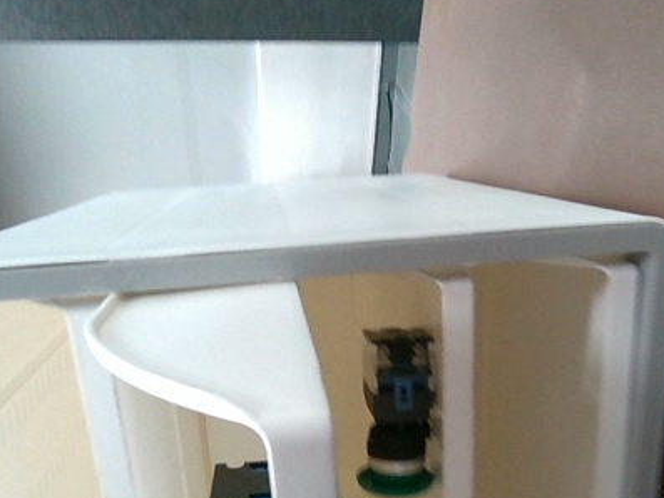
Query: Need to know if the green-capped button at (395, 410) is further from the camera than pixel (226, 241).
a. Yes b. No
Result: a. Yes
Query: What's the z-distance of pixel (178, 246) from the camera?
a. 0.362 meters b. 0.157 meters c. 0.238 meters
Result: c. 0.238 meters
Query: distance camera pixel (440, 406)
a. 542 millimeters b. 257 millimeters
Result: b. 257 millimeters
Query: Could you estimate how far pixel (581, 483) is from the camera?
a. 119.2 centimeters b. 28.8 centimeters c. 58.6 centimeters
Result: b. 28.8 centimeters
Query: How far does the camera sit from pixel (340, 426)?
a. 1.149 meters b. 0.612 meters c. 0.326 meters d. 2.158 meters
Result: c. 0.326 meters
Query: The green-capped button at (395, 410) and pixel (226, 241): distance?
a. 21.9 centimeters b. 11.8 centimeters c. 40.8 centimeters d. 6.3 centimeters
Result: b. 11.8 centimeters
